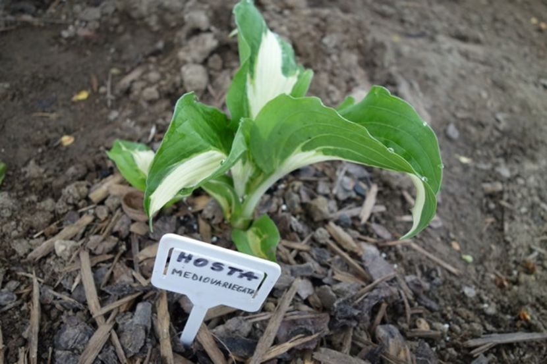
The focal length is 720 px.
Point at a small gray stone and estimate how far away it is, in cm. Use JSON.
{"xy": [198, 48], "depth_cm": 57.1}
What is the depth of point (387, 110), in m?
0.385
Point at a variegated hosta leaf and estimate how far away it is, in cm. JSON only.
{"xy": [342, 141], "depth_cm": 37.7}
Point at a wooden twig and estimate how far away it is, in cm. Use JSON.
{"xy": [95, 301], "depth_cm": 41.5}
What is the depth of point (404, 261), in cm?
48.6
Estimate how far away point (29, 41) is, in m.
0.566
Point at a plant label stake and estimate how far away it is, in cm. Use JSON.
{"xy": [211, 277], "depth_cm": 35.3}
